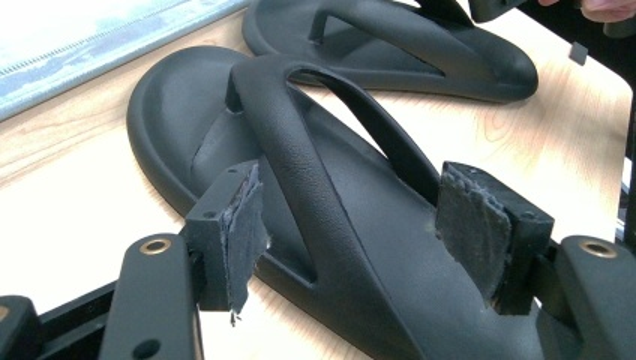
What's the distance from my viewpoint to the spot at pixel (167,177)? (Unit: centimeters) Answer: approx. 17.3 cm
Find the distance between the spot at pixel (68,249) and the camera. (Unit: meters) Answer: approx. 0.158 m
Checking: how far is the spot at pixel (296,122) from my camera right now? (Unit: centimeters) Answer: approx. 15.6 cm
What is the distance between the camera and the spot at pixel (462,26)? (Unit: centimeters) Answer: approx. 31.8 cm
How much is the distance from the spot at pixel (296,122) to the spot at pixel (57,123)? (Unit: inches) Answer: approx. 5.7 in
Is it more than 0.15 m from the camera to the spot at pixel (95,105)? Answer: yes
